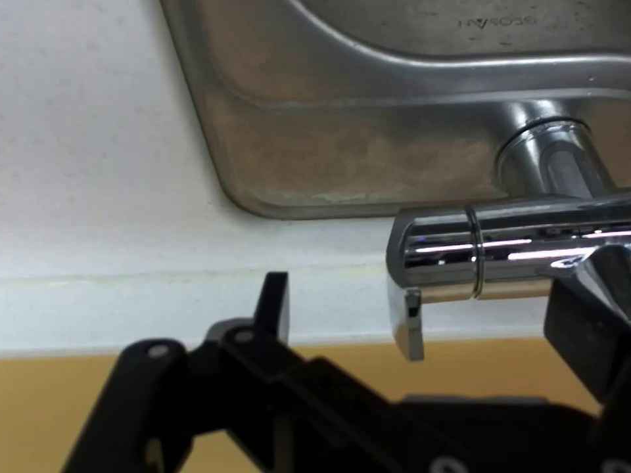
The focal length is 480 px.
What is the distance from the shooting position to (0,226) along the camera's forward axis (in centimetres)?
29.7

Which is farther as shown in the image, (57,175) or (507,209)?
(57,175)

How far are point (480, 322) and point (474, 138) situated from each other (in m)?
0.13

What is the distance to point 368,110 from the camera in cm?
24.9

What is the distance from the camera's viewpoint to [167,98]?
21.9cm

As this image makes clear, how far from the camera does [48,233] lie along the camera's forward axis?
30.4 cm

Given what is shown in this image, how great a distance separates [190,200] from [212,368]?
183mm

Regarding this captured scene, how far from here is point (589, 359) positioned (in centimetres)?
13.2

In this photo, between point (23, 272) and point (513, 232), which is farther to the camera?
point (23, 272)

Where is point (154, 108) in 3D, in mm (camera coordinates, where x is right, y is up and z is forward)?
(-74, 59, 224)

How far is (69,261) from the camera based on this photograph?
1.081 ft

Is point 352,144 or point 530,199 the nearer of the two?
point 530,199

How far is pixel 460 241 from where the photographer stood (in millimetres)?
226

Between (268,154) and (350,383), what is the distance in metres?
0.20

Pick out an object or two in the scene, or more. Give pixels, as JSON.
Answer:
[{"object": "lever", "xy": [409, 322]}]

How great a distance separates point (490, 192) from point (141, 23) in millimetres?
212

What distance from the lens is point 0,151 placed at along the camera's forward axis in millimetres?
245

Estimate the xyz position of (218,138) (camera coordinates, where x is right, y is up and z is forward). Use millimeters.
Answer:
(-50, 51, 254)
